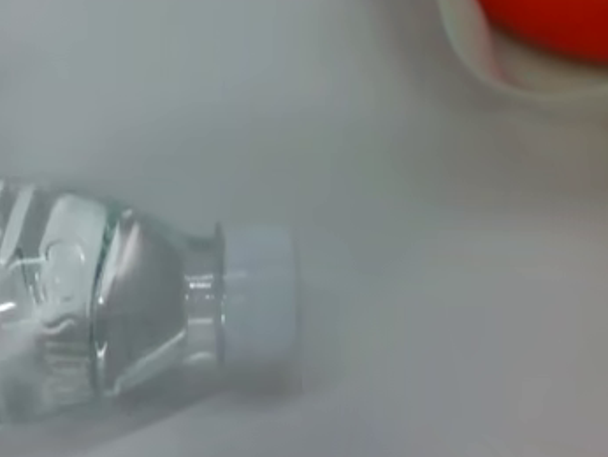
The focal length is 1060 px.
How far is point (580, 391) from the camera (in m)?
0.27
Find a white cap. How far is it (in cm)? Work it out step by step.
Pixel: (260, 262)
Endpoints: (261, 227), (261, 366)
Apparent size = 366 - 227 = 139 px
Real size ~ 3.3 cm
Distance = focal length * real size / apparent size = 1060 * 3.3 / 139 = 25.2 cm
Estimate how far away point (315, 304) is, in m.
0.28
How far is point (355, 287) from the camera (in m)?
0.29
